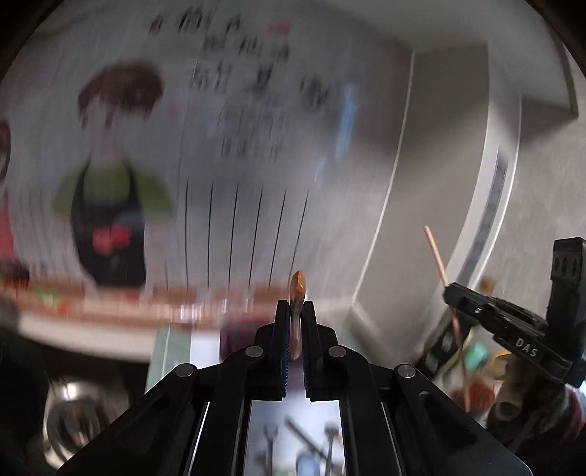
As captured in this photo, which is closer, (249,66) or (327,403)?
(249,66)

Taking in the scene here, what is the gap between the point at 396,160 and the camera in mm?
413

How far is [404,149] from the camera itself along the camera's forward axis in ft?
1.286

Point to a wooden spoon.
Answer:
(297, 289)

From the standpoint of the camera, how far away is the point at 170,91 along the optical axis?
0.775ft

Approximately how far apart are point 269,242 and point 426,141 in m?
0.355

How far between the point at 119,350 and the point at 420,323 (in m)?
0.597

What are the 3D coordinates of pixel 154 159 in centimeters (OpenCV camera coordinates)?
(-21.3, -13.4, 27.7)

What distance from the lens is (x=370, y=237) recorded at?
484 millimetres

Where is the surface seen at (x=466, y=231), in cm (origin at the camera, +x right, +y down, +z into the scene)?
(28.0, -2.5, 28.7)

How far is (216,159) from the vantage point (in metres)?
0.312

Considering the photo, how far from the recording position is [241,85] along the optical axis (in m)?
0.269

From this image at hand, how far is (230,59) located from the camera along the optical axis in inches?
9.53

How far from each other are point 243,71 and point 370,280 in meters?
0.490

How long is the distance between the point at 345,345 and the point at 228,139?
18.63 inches

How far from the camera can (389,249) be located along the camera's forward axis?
44.5cm

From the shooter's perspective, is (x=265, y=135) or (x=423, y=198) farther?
(x=423, y=198)
